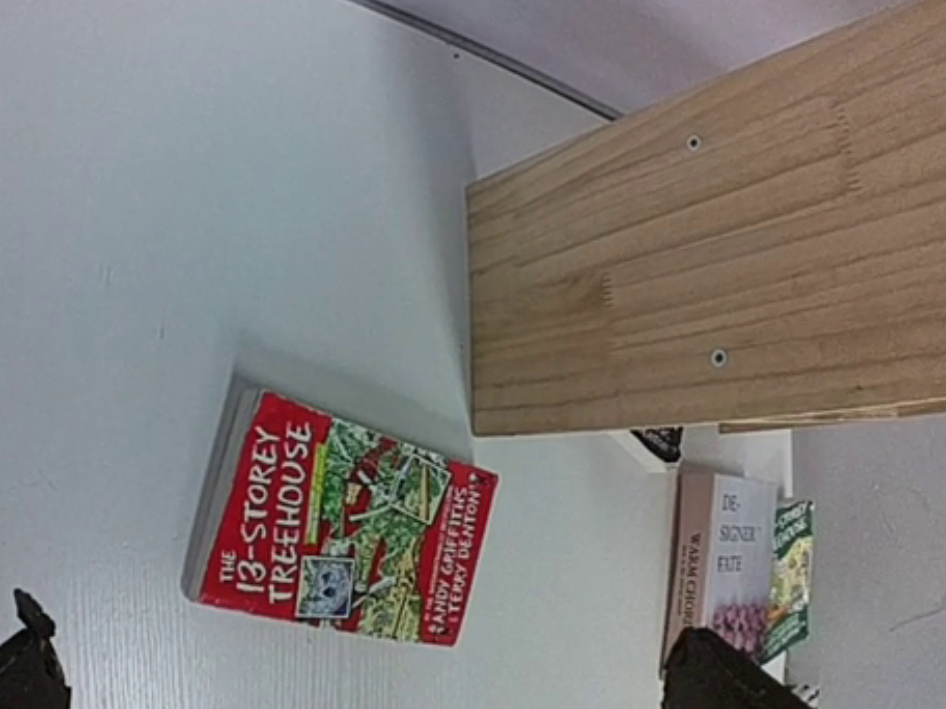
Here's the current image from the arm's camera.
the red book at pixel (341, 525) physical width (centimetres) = 13
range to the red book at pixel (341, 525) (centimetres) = 42
